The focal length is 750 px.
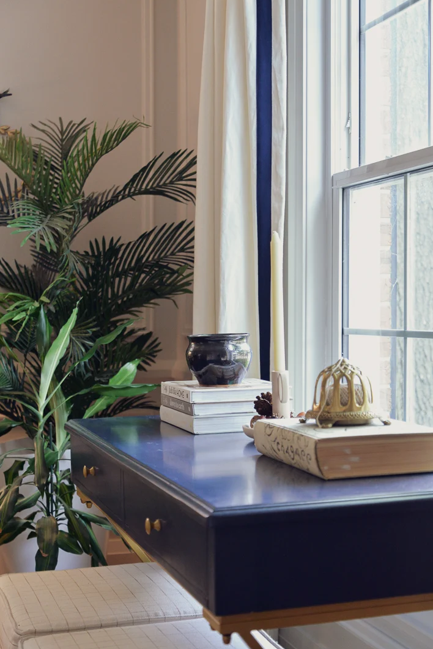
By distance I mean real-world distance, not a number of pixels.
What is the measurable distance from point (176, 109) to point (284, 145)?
1.56 meters

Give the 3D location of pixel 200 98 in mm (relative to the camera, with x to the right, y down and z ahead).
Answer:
(-52, -760, 2502)

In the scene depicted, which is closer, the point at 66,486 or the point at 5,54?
the point at 66,486

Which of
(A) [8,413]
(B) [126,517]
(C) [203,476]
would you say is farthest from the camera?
(A) [8,413]

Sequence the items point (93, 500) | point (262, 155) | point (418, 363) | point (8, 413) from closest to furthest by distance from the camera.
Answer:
1. point (93, 500)
2. point (418, 363)
3. point (262, 155)
4. point (8, 413)

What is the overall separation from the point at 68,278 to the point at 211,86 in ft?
2.71

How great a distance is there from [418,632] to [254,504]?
1.16 metres

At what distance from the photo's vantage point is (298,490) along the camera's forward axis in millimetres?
977

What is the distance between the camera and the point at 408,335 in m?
1.93

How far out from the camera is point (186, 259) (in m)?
3.09

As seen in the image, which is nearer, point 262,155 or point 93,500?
point 93,500

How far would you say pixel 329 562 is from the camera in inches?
35.4

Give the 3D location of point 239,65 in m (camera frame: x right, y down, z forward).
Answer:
(0.07, -0.80, 2.30)

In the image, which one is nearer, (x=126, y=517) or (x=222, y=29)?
(x=126, y=517)

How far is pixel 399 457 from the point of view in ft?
3.47

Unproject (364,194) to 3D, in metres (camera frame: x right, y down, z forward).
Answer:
(0.42, -0.37, 2.14)

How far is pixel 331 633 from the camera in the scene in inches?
84.4

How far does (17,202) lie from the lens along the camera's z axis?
255cm

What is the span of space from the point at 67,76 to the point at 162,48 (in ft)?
1.57

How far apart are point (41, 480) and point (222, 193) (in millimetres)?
1053

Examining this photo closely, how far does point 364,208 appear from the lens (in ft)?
7.01

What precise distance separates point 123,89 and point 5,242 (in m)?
0.93

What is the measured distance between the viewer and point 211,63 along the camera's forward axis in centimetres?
248
